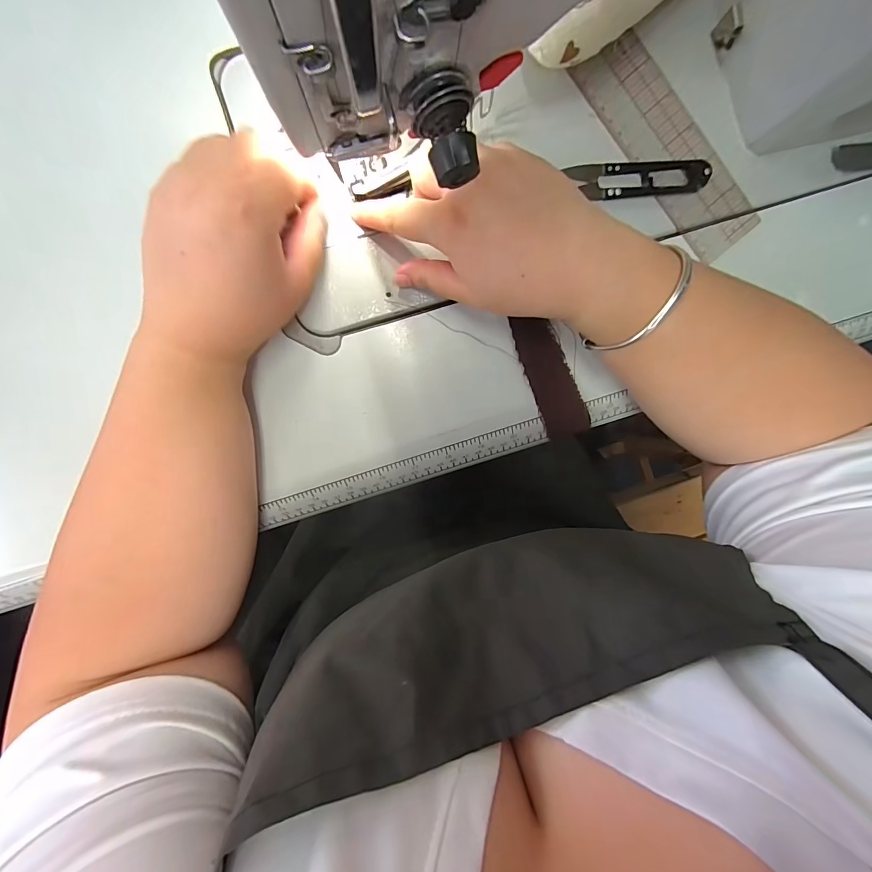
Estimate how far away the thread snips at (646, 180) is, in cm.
26.1
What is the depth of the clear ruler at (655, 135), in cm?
26.5
